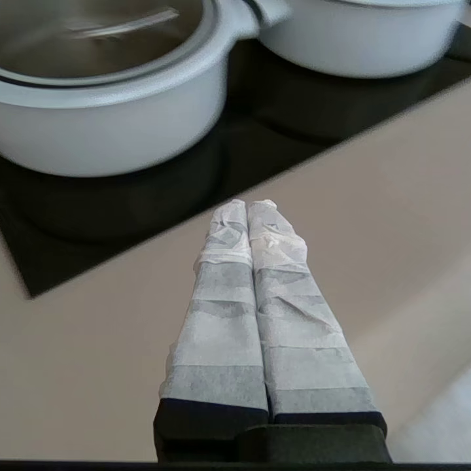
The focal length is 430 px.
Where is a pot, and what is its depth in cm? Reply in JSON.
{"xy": [359, 38], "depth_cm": 57.2}
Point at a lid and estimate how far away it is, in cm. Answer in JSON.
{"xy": [48, 43], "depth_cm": 61.0}
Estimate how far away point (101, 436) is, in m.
0.331
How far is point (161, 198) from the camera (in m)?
0.479
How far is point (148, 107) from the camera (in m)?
0.426
